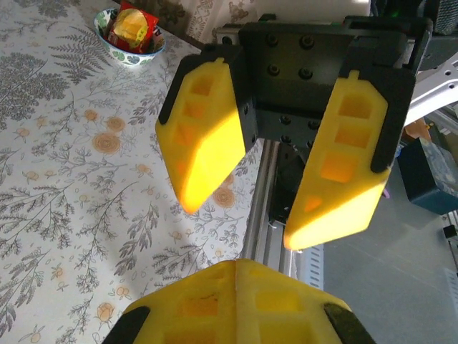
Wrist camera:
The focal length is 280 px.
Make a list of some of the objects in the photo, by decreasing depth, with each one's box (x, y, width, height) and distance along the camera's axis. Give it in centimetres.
- dark teal box: [398, 138, 60, 76], 67.5 cm
- red snack package: [107, 1, 51, 53], 49.9 cm
- patterned ceramic bowl: [94, 9, 71, 57], 49.5 cm

